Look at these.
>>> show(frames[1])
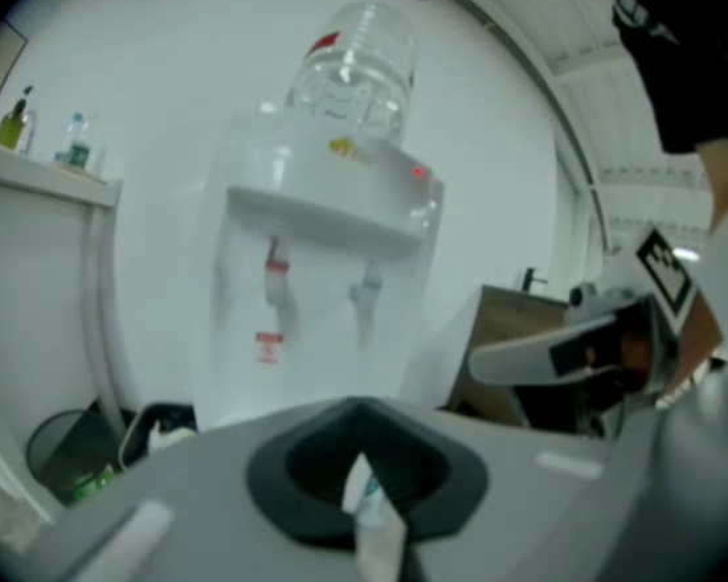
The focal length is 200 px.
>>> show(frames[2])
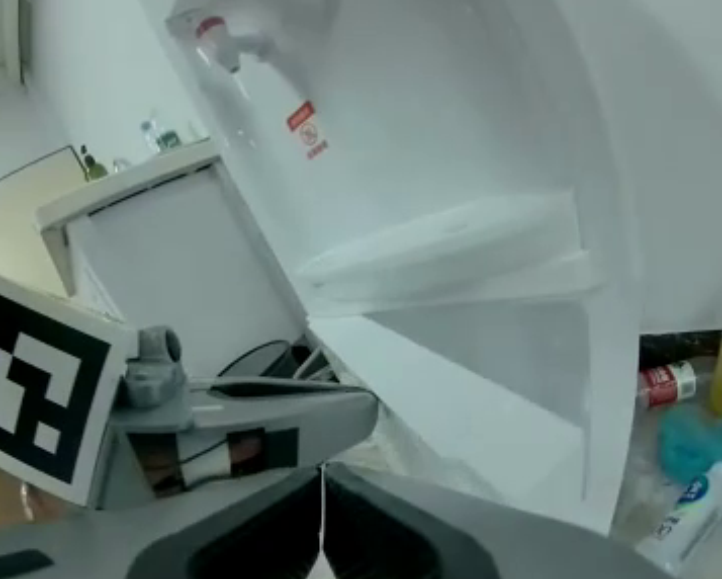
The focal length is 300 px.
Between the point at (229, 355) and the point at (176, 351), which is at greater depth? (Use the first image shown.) the point at (176, 351)
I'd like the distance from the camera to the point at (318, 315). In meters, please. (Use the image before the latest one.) approximately 0.260m
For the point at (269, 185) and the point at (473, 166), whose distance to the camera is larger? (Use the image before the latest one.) the point at (473, 166)
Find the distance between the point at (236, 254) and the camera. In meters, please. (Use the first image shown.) approximately 0.194m
